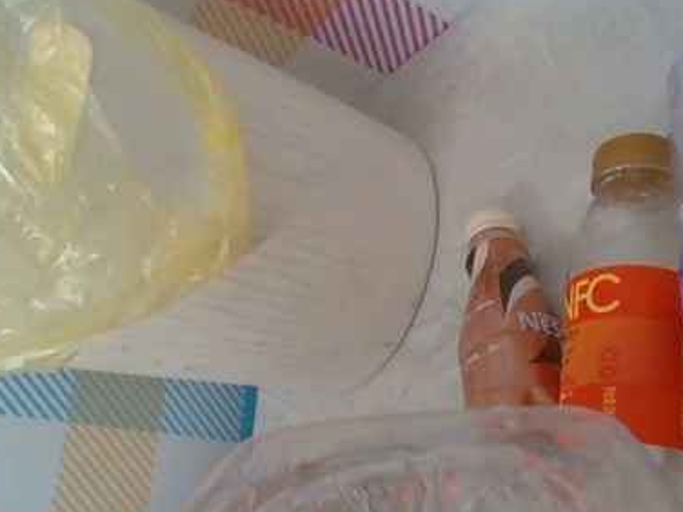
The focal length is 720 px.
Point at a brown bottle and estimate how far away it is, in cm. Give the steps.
Location: (511, 331)
Opposite edges: (465, 308), (549, 308)
Size in the image = 549 − 465 = 84 px
True size ≈ 4.4 cm
Depth = focal length × true size ÷ size in the image = 720 × 4.4 ÷ 84 = 37.7 cm
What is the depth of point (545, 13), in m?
0.458
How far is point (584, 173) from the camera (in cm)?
40.3
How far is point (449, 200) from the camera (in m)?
0.505
